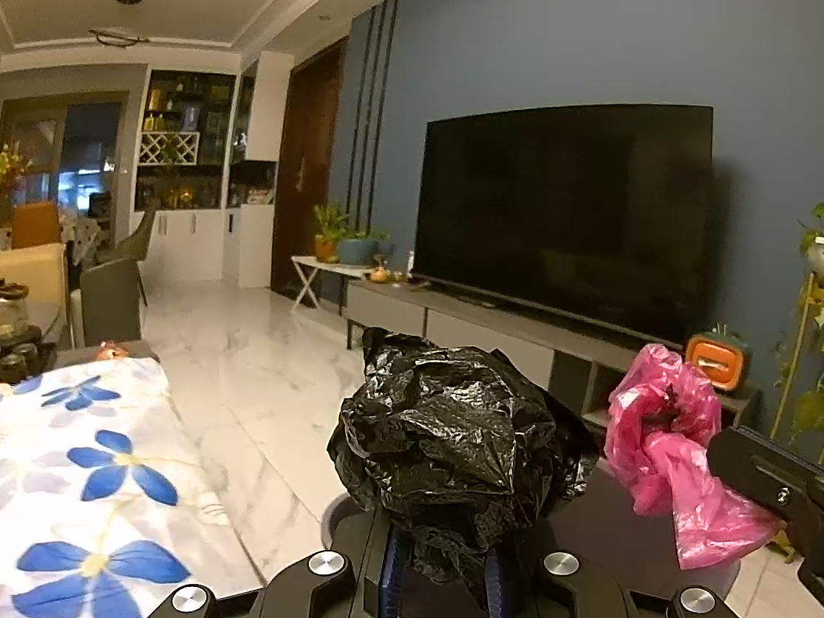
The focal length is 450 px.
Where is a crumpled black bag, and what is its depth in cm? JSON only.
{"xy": [457, 450], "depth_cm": 7.6}
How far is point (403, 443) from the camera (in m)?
0.080
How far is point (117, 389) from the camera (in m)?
0.376
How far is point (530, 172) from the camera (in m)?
1.691
